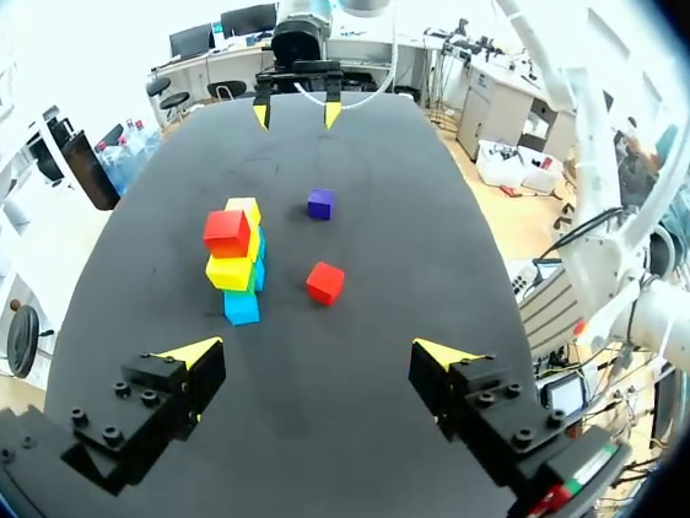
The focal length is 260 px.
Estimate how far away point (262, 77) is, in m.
0.329
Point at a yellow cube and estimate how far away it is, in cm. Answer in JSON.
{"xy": [228, 273], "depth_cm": 20.7}
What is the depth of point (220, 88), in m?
1.447
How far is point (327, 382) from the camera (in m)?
0.230
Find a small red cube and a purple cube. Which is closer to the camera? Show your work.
Small red cube: at (324, 280), depth ~ 26.6 cm
Purple cube: at (322, 199), depth ~ 33.9 cm
Compare the depths: 26.6 < 33.9
Answer: small red cube
